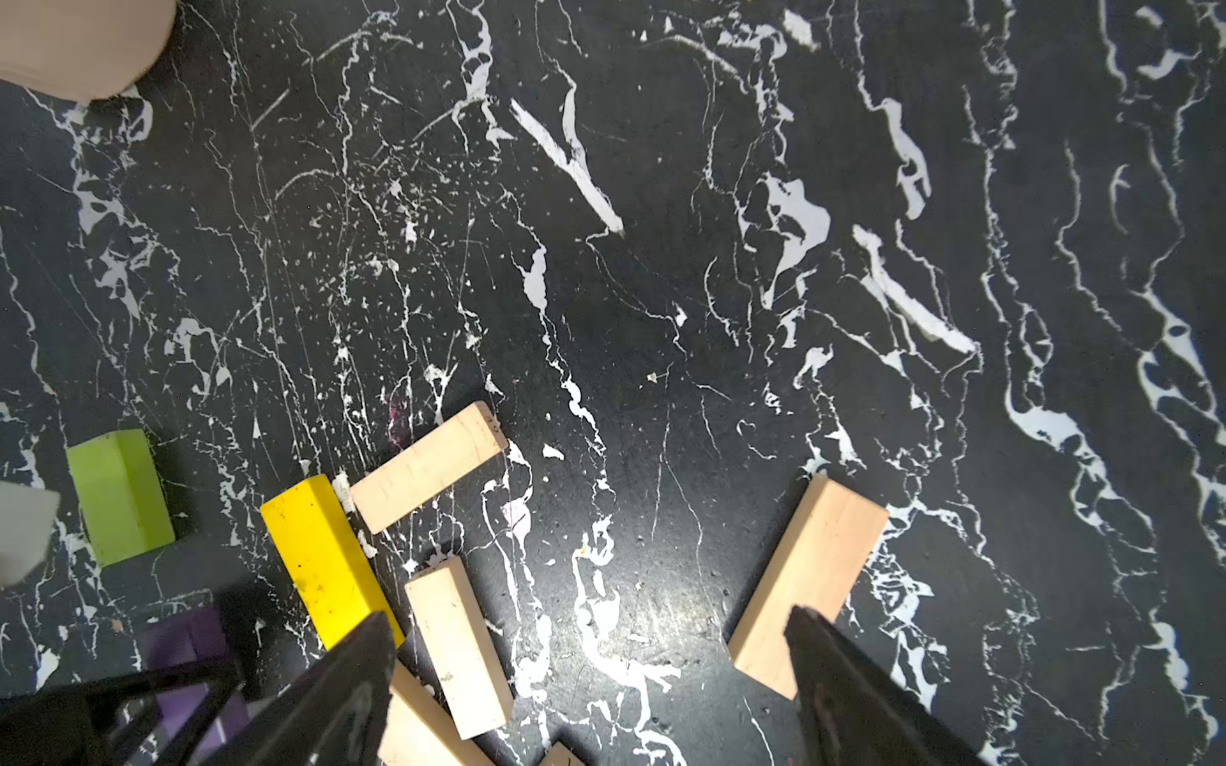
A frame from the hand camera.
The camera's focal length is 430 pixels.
**Question:** How much distance lies between the lime green block near (121, 498) and the tan block near (449, 618), point to point, in inches? A rough figure will do.
**Answer:** About 7 in apart.

**Question:** Grasp planning: width of the tan block near (449, 618), in inches? A rough figure will do.
**Answer:** Roughly 1 in.

